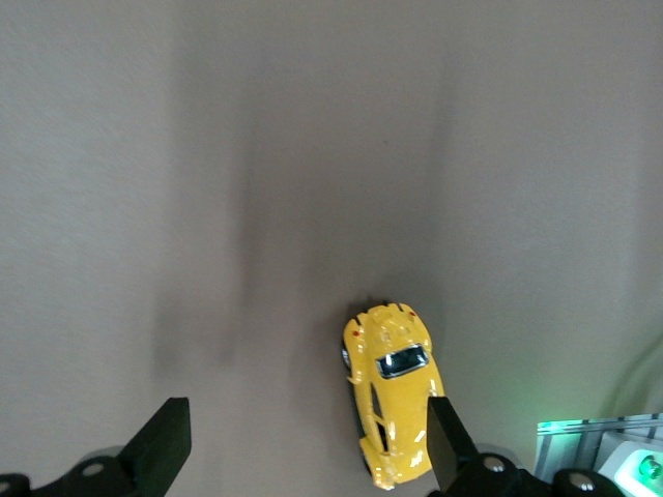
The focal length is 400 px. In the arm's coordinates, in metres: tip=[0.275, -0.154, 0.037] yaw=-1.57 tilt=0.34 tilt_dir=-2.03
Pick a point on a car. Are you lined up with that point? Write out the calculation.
Car: at (392, 404)
Where the gripper would land: (286, 352)
Gap right in the picture ≈ 0.044 m
Gap up in the picture ≈ -0.018 m
Picture right, in the arm's axes = (cos(yaw), sin(yaw)) = (cos(-1.57), sin(-1.57)) = (0.001, -1.000)
Picture up, in the arm's axes = (-sin(yaw), cos(yaw)) = (1.000, 0.001)
Move = gap right * picture right + gap up * picture up = 0.044 * (0.001, -1.000) + (-0.018) * (1.000, 0.001) = (-0.018, -0.044) m
New position = tip + move = (0.275, -0.154) + (-0.018, -0.044) = (0.257, -0.198) m
Distance to move = sqrt((-0.018)^2 + (-0.044)^2) = 0.048 m
Lined up (within 0.02 m)? 0.048 >= 0.02, so no
